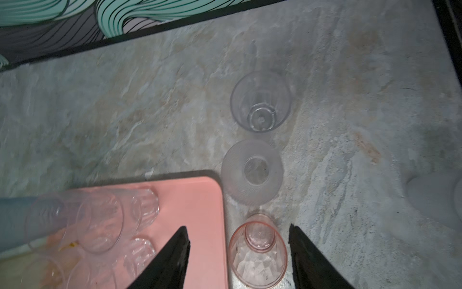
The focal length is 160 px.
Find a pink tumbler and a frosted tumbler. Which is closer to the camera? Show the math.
Pink tumbler: at (257, 252), depth ≈ 21.6 cm
Frosted tumbler: at (251, 172), depth ≈ 30.2 cm
Compare the depths: 21.6 < 30.2
Closer to the camera: pink tumbler
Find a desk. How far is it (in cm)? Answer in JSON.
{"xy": [350, 150], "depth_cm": 28.2}
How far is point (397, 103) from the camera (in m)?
0.283
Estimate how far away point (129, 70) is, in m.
0.384
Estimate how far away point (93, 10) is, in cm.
38.1
